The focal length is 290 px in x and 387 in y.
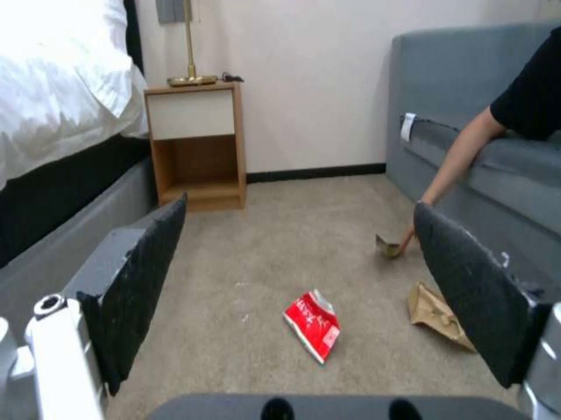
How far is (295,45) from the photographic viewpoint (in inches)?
59.95

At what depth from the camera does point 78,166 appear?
89.3 cm

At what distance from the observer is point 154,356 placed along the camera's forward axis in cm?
68.6

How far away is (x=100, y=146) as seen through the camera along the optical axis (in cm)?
102.4

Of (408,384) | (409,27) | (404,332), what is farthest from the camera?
(409,27)

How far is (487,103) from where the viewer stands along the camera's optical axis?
1.418 meters

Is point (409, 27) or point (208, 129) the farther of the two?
point (409, 27)

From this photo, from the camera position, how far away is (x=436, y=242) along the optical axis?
0.417ft

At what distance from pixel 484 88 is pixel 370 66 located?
56.9 centimetres

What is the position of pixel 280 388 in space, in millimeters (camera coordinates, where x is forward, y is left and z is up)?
(604, -2, -289)

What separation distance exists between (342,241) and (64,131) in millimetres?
927

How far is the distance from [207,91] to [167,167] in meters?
0.402

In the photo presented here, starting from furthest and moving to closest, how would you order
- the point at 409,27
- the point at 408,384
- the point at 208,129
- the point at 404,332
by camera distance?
the point at 409,27
the point at 208,129
the point at 404,332
the point at 408,384

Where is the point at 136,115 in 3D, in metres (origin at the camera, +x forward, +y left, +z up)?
(1.150, 0.582, 0.284)

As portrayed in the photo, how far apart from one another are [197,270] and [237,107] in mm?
637

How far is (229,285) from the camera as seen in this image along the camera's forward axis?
89.8 cm

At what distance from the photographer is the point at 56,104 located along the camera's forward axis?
29.95 inches

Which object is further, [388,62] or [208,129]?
[388,62]

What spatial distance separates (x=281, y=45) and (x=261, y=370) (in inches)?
50.50

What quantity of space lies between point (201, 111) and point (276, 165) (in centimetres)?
54.9

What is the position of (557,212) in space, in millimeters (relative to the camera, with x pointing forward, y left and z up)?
(619, -613, -8)

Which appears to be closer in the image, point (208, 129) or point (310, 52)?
point (208, 129)

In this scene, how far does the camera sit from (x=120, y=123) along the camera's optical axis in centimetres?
105.0
